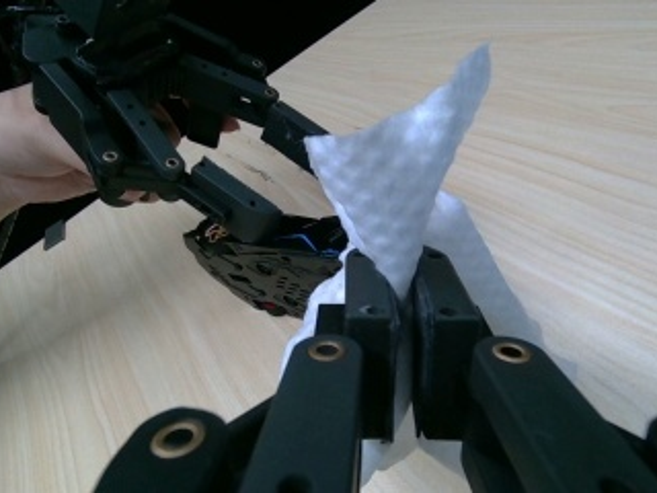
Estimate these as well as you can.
Question: From where this photo was taken, how far away is the white wipe located at x=397, y=185? No need to be exact.
Answer: around 88 mm

Question: Would point x=469, y=85 be more than 40 mm from the camera in this shot? Answer yes or no.
Answer: yes

Question: how far is the white wipe located at x=397, y=185 from point x=467, y=185 in real life
No need to be exact.
Answer: around 193 mm

Question: Can you tell me whether point x=458, y=300 or point x=46, y=29 is closer to the camera?
Answer: point x=458, y=300

